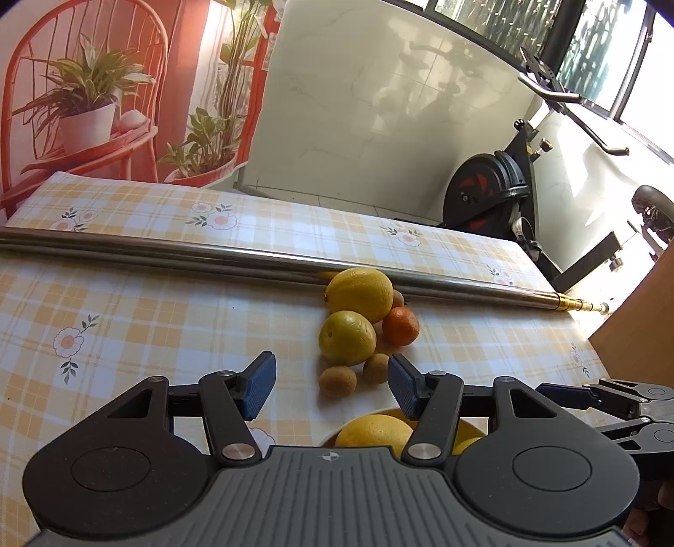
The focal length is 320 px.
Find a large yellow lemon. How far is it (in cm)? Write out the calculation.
Position in the image: (363, 291)
Opposite edges: (329, 284), (392, 301)
Size in the image = sqrt((392 - 329)^2 + (301 - 284)^2) = 65 px
Actual size: about 6.0 cm
Distance from the camera = focal length * actual size / size in the image = 320 * 6.0 / 65 = 29.5 cm
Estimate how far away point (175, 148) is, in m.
0.734
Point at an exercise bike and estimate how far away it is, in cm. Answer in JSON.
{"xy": [490, 198], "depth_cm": 109.9}
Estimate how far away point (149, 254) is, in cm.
26.4
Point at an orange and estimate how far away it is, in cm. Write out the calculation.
Position in the image: (399, 325)
Opposite edges: (387, 313), (413, 340)
Size in the image = sqrt((413 - 387)^2 + (340 - 313)^2) = 37 px
Actual size: about 3.6 cm
Distance from the camera = focal length * actual size / size in the image = 320 * 3.6 / 37 = 31.1 cm
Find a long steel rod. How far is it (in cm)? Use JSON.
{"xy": [122, 249], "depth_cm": 25.6}
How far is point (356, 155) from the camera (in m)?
1.354
